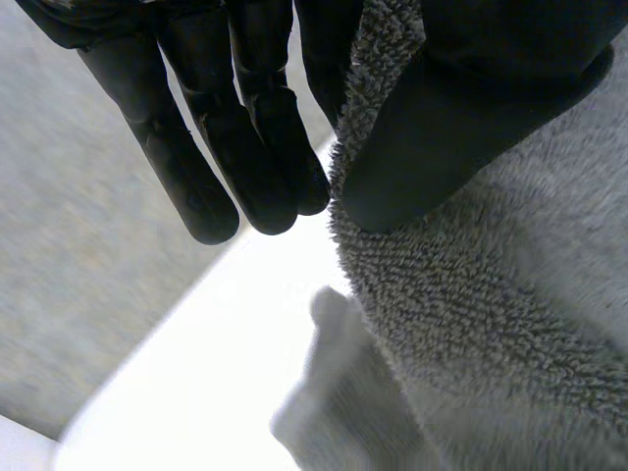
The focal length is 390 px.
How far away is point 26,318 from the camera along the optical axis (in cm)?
58.5

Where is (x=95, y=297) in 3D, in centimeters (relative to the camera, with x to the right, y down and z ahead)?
(-35.6, 9.6, 62.1)

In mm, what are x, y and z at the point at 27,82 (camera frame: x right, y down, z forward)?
(-408, -222, 543)

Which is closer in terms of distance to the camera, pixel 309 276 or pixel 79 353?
pixel 309 276

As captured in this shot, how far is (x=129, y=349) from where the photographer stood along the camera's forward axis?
2.143 feet

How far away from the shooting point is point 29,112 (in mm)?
548

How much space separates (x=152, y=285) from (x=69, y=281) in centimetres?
12.3

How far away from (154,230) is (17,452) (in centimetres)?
36.5

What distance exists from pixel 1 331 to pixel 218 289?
1.075 ft

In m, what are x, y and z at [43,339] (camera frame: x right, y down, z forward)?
(-0.426, 0.158, 0.599)

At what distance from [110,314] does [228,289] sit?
0.731 ft

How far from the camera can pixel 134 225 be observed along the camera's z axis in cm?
62.9

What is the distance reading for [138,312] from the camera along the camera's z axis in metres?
0.652

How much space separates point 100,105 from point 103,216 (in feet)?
0.559

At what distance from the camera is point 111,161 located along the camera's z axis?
0.601m

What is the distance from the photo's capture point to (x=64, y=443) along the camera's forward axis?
1.920ft

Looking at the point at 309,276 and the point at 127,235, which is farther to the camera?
the point at 127,235

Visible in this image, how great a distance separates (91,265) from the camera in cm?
61.1

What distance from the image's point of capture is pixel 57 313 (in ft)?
1.972

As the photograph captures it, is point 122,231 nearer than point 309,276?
No

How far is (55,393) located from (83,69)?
0.513 meters
